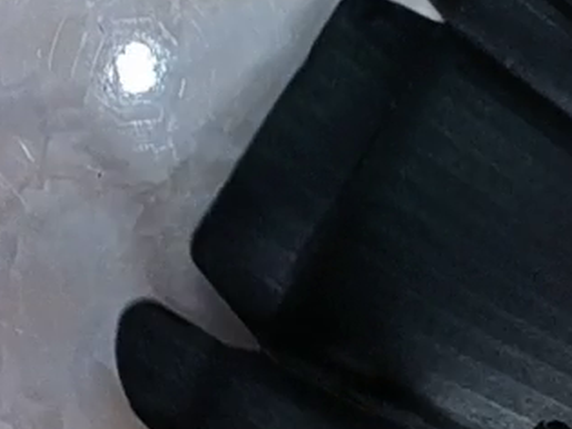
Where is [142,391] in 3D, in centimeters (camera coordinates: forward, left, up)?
(12.6, 2.9, -3.6)

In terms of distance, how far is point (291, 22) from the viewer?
12.9cm

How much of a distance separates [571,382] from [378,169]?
65 mm

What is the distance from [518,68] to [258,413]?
0.089 m

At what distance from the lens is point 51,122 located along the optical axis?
12.4 cm

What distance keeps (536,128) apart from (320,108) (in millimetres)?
47

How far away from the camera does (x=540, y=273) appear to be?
129mm

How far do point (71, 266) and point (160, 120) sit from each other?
1.36 inches

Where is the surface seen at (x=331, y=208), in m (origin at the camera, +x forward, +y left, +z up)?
(0.124, -0.009, 0.001)

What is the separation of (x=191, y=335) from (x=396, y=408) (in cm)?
4.3

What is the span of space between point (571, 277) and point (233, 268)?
0.072 metres

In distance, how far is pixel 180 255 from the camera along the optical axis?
12.9 cm

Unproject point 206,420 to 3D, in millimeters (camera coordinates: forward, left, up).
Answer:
(121, 16, -40)

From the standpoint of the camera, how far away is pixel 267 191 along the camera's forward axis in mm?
124

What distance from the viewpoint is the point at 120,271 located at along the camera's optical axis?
5.02 inches

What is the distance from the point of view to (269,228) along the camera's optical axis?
0.406 feet

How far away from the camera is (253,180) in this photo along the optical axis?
4.95 inches

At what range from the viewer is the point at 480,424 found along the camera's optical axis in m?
0.127
